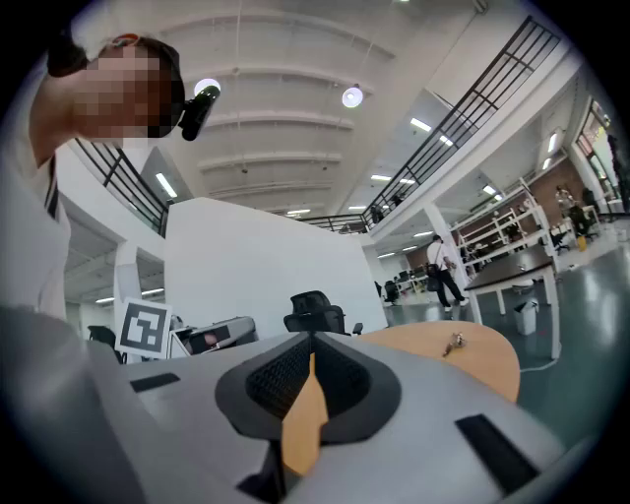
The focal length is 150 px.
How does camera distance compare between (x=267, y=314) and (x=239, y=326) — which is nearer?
(x=239, y=326)

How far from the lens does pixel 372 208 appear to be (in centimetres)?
538.9

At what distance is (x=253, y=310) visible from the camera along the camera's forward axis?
86.89 inches

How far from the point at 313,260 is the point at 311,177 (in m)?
4.95

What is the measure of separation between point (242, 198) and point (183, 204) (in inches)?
151.32

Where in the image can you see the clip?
[454,343]

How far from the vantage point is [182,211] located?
92.04 inches

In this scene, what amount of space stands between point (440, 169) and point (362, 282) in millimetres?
3188

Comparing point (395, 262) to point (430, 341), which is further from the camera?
point (395, 262)

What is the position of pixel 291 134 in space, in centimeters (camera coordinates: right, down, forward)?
(-69.3, -420.3, 422.3)

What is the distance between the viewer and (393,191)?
4717 millimetres

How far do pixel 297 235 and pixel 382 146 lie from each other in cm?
440.7

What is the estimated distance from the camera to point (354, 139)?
471.8cm

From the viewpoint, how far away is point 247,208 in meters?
2.76

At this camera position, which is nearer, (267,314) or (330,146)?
(267,314)

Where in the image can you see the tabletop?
[481,360]

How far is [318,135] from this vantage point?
4499 millimetres

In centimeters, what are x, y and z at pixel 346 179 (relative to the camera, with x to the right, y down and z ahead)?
(149.7, -342.9, 606.1)

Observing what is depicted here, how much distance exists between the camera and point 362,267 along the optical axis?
121.92 inches
